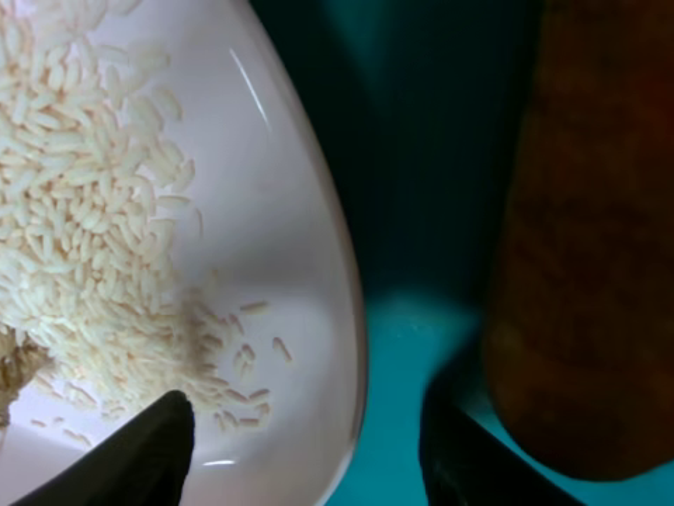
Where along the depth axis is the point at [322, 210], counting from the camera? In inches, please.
2.9 inches
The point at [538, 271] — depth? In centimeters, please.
6.2 centimeters
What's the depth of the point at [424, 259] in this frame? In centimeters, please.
8.1 centimeters
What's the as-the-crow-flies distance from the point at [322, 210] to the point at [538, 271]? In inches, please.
1.3 inches
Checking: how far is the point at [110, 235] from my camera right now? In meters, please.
0.085 meters
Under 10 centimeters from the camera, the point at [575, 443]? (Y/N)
Y
